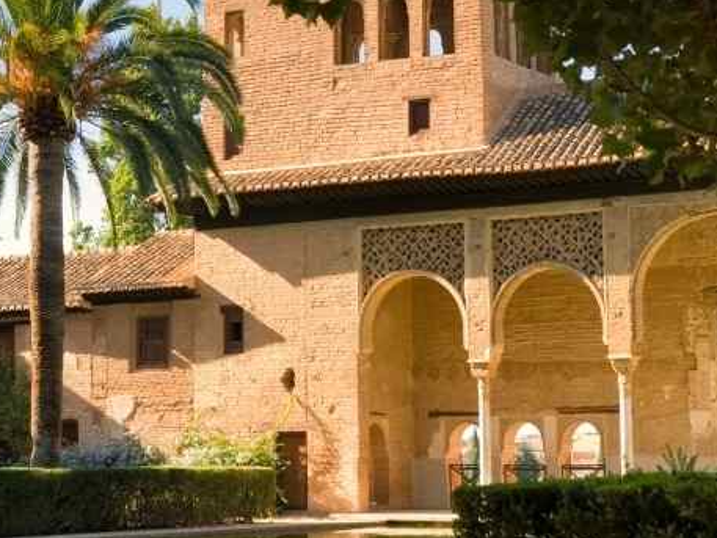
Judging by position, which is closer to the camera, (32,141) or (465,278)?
(32,141)

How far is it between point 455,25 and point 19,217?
7.74m

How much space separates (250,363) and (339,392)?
5.85ft

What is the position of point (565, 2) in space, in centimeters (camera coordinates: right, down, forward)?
(81, -104, 633)

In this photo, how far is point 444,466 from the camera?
1115 inches

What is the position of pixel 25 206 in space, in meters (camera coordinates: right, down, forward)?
(-4.80, -0.90, 23.25)

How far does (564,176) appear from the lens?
79.7 feet

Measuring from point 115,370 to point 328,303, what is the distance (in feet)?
15.8

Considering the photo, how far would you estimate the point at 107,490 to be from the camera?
70.5ft

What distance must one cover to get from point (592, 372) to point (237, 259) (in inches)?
248

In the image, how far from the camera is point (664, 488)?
26.8 feet

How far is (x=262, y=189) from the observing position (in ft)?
86.3

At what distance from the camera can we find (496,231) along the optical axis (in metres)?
25.3

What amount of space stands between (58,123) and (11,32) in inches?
51.9

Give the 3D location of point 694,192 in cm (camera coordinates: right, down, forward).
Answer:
(485, -111, 2358)

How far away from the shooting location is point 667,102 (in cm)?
674

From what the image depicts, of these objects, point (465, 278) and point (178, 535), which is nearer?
point (178, 535)

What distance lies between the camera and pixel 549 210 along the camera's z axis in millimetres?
24723

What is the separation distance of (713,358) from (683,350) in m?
0.49

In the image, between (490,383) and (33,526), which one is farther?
(490,383)

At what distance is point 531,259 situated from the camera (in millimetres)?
24917
